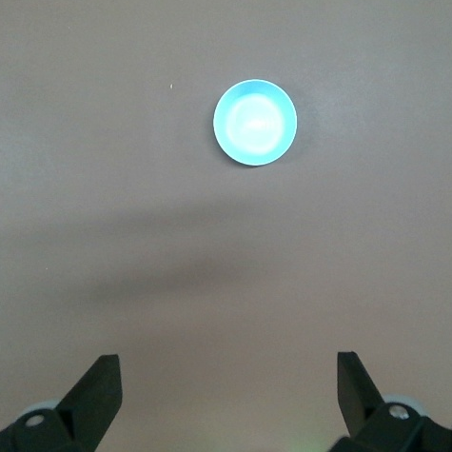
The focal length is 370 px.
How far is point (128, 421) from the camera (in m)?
0.653
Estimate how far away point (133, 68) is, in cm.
54.8
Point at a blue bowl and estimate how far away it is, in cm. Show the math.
Position in the image: (255, 124)
Endpoints: (255, 79), (255, 166)
Apparent size = 166 - 79 = 87 px
Actual size ≈ 12.3 cm
Depth = focal length × actual size / apparent size = 370 × 12.3 / 87 = 52.3 cm
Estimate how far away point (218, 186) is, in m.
0.582
